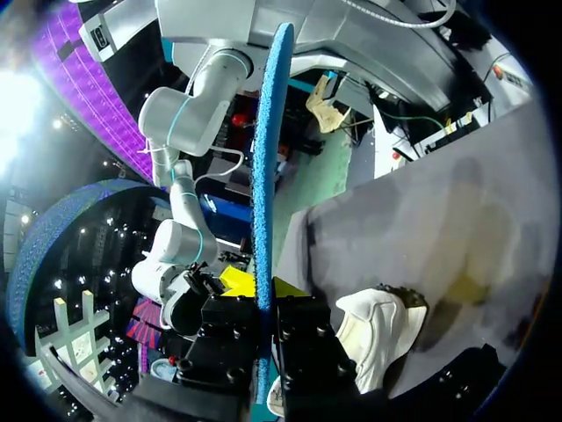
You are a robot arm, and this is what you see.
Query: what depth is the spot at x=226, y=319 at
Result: Somewhere near 7.0 centimetres.
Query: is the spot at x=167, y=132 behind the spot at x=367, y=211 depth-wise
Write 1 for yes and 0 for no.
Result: 0
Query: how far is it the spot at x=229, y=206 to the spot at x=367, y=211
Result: roughly 624.2 centimetres
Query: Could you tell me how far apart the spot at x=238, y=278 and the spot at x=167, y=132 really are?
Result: Somewhere around 31.6 centimetres.
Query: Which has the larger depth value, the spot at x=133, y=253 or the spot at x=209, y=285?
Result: The spot at x=133, y=253 lies farther out.
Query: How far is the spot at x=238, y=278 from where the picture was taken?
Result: Looks like 21.4 centimetres.
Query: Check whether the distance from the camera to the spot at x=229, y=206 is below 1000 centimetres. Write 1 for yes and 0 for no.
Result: 1
